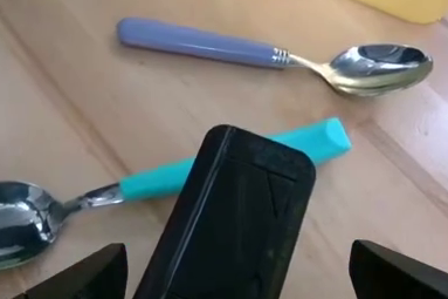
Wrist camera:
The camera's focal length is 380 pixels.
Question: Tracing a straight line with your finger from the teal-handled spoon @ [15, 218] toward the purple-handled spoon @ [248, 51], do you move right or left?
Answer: Right.

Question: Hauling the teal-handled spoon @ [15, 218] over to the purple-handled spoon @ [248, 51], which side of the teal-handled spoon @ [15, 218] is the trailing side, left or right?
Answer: Left.

